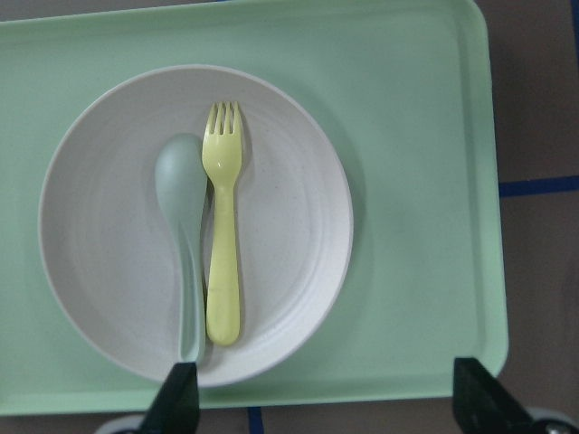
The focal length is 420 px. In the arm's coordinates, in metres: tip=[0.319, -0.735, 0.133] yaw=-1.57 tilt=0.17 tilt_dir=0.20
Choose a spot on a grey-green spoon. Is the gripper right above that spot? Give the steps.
Grey-green spoon: at (179, 172)
Spot straight below the gripper: (318, 322)
Gap right in the picture ≈ -0.086 m
Gap up in the picture ≈ 0.097 m
Picture right, in the arm's axes = (cos(yaw), sin(yaw)) = (cos(-1.57), sin(-1.57)) = (0.001, -1.000)
Picture up, in the arm's axes = (-sin(yaw), cos(yaw)) = (1.000, 0.001)
Move = gap right × picture right + gap up × picture up = -0.086 × (0.001, -1.000) + 0.097 × (1.000, 0.001) = (0.097, 0.086) m
Goal = tip + move = (0.319, -0.735) + (0.097, 0.086) = (0.416, -0.649) m
Distance to move = √(0.097² + 0.086²) = 0.130 m
Lined up (within 0.02 m)? 0.130 ≥ 0.02, so no
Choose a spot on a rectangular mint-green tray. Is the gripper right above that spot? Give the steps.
Rectangular mint-green tray: at (391, 74)
Spot straight below the gripper: (318, 322)
Gap right in the picture ≈ 0.054 m
Gap up in the picture ≈ 0.162 m
Picture right, in the arm's axes = (cos(yaw), sin(yaw)) = (cos(-1.57), sin(-1.57)) = (0.001, -1.000)
Picture up, in the arm's axes = (-sin(yaw), cos(yaw)) = (1.000, 0.001)
Move = gap right × picture right + gap up × picture up = 0.054 × (0.001, -1.000) + 0.162 × (1.000, 0.001) = (0.162, -0.054) m
Goal = tip + move = (0.319, -0.735) + (0.162, -0.054) = (0.481, -0.789) m
Distance to move = √(0.162² + (-0.054)²) = 0.171 m
Lined up (within 0.02 m)? 0.171 ≥ 0.02, so no
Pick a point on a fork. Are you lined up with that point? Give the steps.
Fork: at (222, 140)
Spot straight below the gripper: (318, 322)
Gap right in the picture ≈ -0.058 m
Gap up in the picture ≈ 0.117 m
Picture right, in the arm's axes = (cos(yaw), sin(yaw)) = (cos(-1.57), sin(-1.57)) = (0.001, -1.000)
Picture up, in the arm's axes = (-sin(yaw), cos(yaw)) = (1.000, 0.001)
Move = gap right × picture right + gap up × picture up = -0.058 × (0.001, -1.000) + 0.117 × (1.000, 0.001) = (0.117, 0.058) m
Goal = tip + move = (0.319, -0.735) + (0.117, 0.058) = (0.436, -0.677) m
Distance to move = √(0.117² + 0.058²) = 0.131 m
Lined up (within 0.02 m)? 0.131 ≥ 0.02, so no
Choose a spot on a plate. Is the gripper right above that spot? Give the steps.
Plate: at (109, 253)
Spot straight below the gripper: (318, 322)
Gap right in the picture ≈ -0.140 m
Gap up in the picture ≈ 0.045 m
Picture right, in the arm's axes = (cos(yaw), sin(yaw)) = (cos(-1.57), sin(-1.57)) = (0.001, -1.000)
Picture up, in the arm's axes = (-sin(yaw), cos(yaw)) = (1.000, 0.001)
Move = gap right × picture right + gap up × picture up = -0.140 × (0.001, -1.000) + 0.045 × (1.000, 0.001) = (0.045, 0.140) m
Goal = tip + move = (0.319, -0.735) + (0.045, 0.140) = (0.364, -0.595) m
Distance to move = √(0.045² + 0.140²) = 0.147 m
Lined up (within 0.02 m)? 0.147 ≥ 0.02, so no
